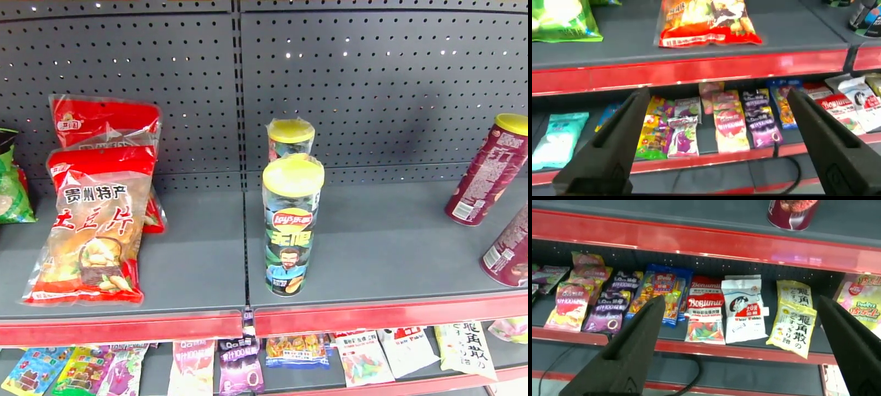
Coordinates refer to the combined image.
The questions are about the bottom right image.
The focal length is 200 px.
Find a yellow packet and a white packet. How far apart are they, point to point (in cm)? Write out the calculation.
Yellow packet: pixel (795, 318), depth ≈ 68.3 cm
White packet: pixel (743, 309), depth ≈ 66.0 cm
Offset in the image plane ≈ 18.1 cm
Depth offset = 68.3 - 66.0 = 2.3 cm
Distance = sqrt(offset in the image plane^2 + depth offset^2) = sqrt(18.1^2 + 2.3^2) = 18.2 cm
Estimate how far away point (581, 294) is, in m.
0.654
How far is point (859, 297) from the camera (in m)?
0.574
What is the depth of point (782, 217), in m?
0.278
